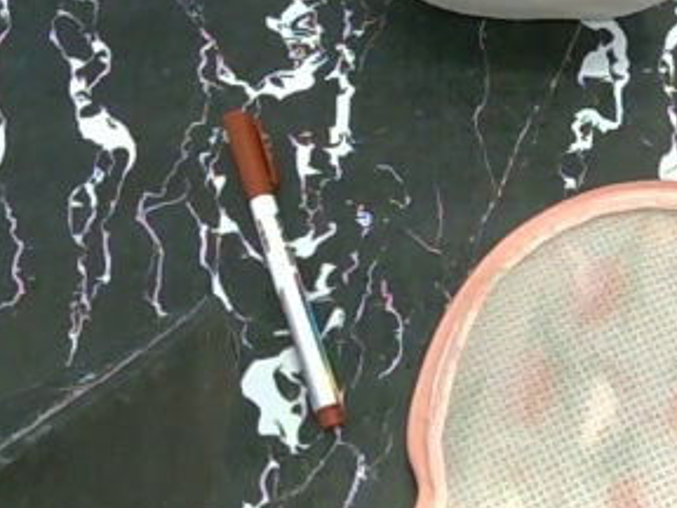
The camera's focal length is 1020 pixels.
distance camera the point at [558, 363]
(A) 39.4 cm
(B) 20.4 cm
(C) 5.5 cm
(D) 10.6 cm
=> A
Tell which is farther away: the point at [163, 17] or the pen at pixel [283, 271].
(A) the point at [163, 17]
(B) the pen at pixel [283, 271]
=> A
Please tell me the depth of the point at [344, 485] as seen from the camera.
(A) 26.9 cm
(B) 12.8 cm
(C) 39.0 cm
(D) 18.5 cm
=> C
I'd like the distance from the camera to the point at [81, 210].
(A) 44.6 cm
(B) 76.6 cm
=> A
